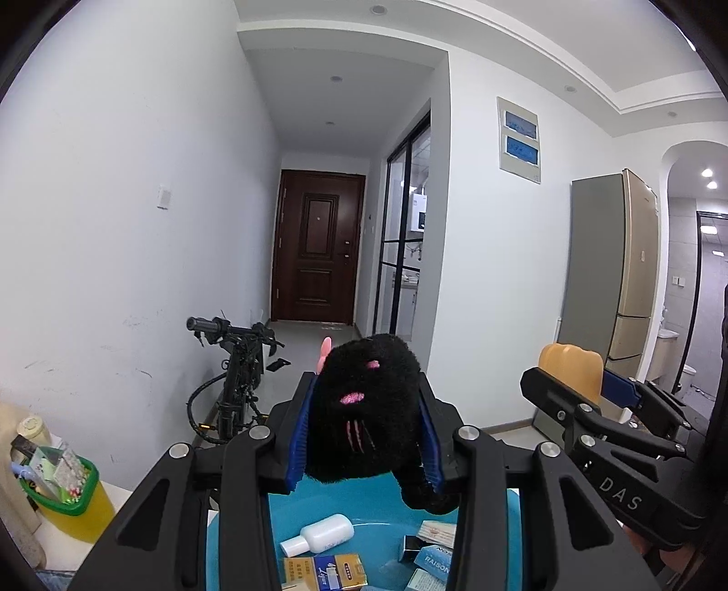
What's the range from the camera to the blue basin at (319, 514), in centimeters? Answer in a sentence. Seen from the camera, the blue basin at (319, 514) lies at a depth of 27.1 centimeters.
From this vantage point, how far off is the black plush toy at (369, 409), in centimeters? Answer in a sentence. The camera sees the black plush toy at (369, 409) at a depth of 9.0 centimeters.
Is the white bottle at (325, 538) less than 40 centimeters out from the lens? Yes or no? yes
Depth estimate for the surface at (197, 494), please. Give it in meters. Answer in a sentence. The depth of the surface at (197, 494) is 0.054 meters.
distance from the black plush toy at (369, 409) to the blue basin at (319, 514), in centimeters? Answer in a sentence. Measured point to point, the black plush toy at (369, 409) and the blue basin at (319, 514) are 29.1 centimeters apart.
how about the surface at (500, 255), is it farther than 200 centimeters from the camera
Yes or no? no
